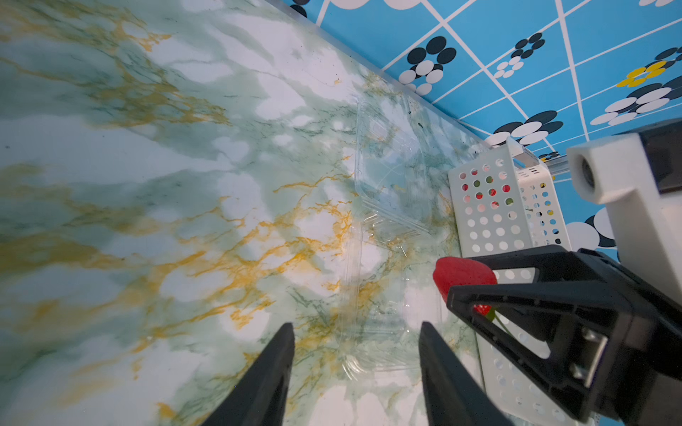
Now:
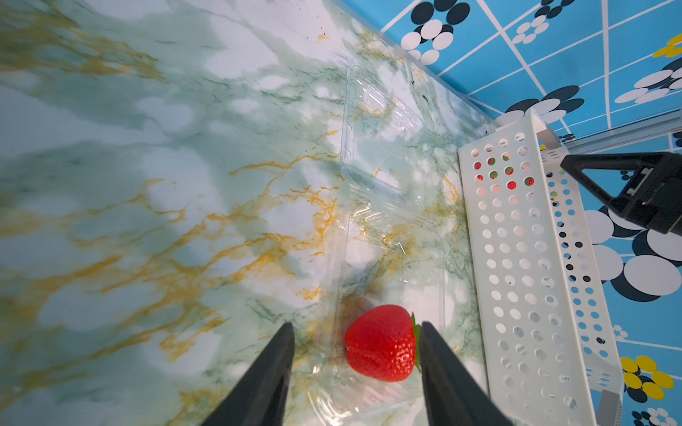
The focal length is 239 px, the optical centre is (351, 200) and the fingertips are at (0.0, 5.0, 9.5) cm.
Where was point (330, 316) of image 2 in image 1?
[348, 305]
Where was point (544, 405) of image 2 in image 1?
[533, 401]
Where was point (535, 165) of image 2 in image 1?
[514, 188]
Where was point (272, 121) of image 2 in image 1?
[302, 150]
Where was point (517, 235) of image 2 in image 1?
[502, 249]
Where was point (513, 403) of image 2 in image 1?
[507, 399]
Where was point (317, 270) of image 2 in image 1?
[337, 268]
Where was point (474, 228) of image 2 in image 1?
[465, 239]
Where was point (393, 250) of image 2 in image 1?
[396, 253]
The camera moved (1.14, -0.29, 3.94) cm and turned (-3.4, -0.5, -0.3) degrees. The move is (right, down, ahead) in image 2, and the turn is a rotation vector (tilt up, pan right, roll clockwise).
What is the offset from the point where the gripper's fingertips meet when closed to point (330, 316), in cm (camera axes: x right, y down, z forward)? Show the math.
Same point in image 1: (348, 305)
Lens distortion: small
Corrected for the turn = (348, 305) rotated by (3.4, 0.5, 0.3) degrees = (350, 288)
Shift in y = 288 − 316 = -28 px
Pixels from centre = 288 − 200 = 88 px
Depth = (focal length × move down − pixels from centre × move ahead) ÷ shift = (239 × (-0.29) − 88 × 3.94) ÷ (-28) = (-69.31 − 346.72) ÷ (-28) = -416.03 ÷ (-28) = 14.9 cm
Right of the camera ≈ -1.3 cm
Down from the camera ≈ 6.8 cm
Offset = (right, down, depth) − fingertips = (-1.3, 6.8, 14.9) − (0.0, 5.0, 9.5) = (-1.3, 1.8, 5.4) cm
Would the fingertips close on that exact spot? no
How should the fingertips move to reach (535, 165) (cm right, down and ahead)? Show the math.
Same point in image 1: (514, 188)
Lens distortion: small
Corrected for the turn = (514, 188) rotated by (3.4, 0.5, 0.3) degrees = (518, 174)
Shift in x = 518 − 535 = -17 px
Pixels from centre = 518 − 351 = 167 px
Depth = (focal length × move right − pixels from centre × move ahead) ÷ shift = (239 × 1.14 − 167 × 3.94) ÷ (-17) = (272.46 − 657.98) ÷ (-17) = -385.52 ÷ (-17) = 22.7 cm
Right of the camera ≈ 17.4 cm
Down from the camera ≈ -3.1 cm
Offset = (right, down, depth) − fingertips = (17.4, -3.1, 22.7) − (0.0, 5.0, 9.5) = (17.4, -8.1, 13.2) cm
Would the fingertips close on that exact spot? no
